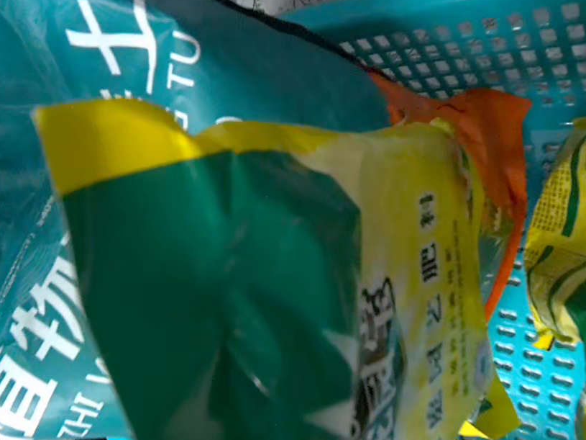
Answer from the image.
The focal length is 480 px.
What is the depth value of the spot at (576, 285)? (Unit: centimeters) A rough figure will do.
17 centimeters.
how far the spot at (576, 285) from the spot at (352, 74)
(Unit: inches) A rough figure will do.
4 inches.
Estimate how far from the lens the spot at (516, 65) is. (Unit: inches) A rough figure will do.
9 inches.
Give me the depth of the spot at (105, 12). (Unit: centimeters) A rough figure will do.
14 centimeters.
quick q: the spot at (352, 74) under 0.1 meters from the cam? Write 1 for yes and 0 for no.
0
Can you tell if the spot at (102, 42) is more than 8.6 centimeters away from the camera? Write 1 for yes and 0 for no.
1
